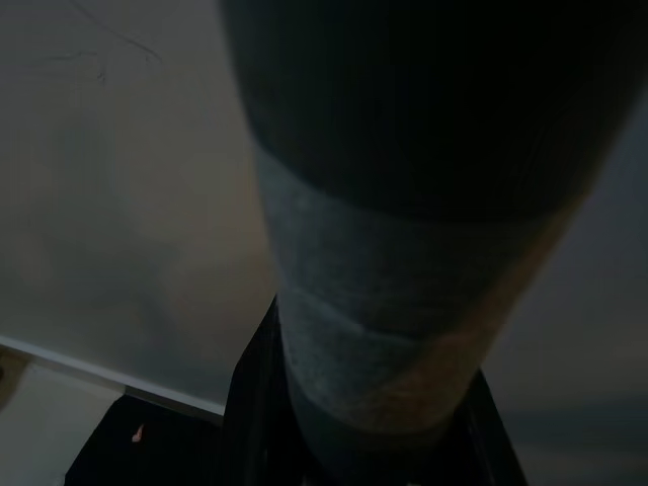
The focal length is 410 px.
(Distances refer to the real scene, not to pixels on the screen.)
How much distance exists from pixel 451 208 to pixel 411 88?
0.041 feet

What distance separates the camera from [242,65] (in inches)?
1.91

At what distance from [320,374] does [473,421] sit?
0.027 metres

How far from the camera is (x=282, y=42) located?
0.043 metres

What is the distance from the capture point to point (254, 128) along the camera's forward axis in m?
0.053

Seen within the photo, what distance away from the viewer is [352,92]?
0.134 ft

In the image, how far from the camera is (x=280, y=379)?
6.6cm

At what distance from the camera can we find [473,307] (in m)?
0.049

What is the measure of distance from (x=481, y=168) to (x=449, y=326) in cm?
1.9

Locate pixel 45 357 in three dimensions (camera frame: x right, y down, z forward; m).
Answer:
(-0.526, 0.216, 0.768)

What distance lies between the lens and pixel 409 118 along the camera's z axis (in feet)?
0.133

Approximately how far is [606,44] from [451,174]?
0.023 m

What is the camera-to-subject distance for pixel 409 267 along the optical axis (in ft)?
0.147

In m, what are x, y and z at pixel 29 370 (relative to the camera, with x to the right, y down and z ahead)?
(-0.618, 0.266, 0.856)

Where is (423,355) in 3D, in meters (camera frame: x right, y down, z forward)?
(0.012, 0.014, 0.051)

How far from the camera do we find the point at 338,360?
0.054 metres

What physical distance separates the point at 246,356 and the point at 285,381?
1.0cm
